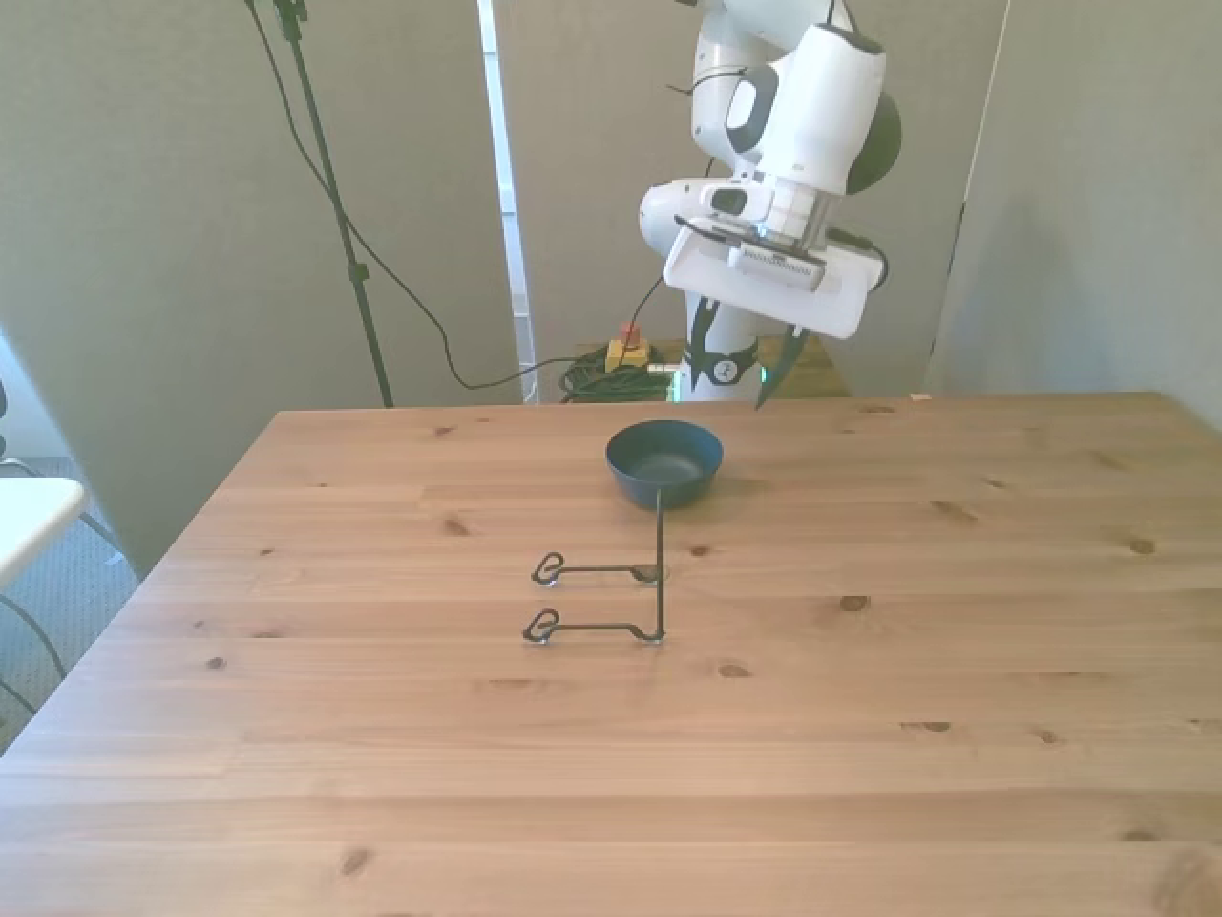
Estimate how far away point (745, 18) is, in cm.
83.9
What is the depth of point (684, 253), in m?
0.73
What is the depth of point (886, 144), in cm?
74.2
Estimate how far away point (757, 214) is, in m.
0.68
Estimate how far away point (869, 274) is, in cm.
71.8
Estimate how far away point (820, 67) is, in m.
0.63
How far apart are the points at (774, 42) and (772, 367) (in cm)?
39.2
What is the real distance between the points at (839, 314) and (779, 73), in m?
0.22
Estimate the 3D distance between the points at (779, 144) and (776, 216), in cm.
6.1
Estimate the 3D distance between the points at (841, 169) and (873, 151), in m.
0.11
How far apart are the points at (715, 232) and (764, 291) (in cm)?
7.5
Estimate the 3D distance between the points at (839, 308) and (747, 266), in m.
0.10
